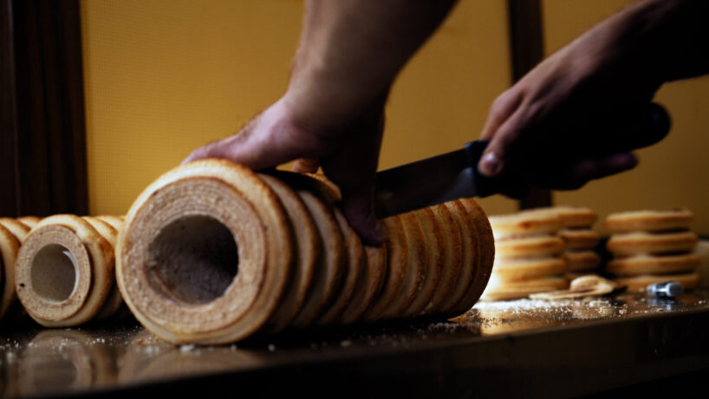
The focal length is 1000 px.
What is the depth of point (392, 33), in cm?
66.2
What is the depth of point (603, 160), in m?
0.83
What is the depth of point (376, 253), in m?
0.81
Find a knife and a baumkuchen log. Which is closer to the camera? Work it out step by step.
Knife: at (473, 184), depth ≈ 81.5 cm
Baumkuchen log: at (285, 256), depth ≈ 73.9 cm
Compare the depths: 73.9 < 81.5
Closer to the camera: baumkuchen log
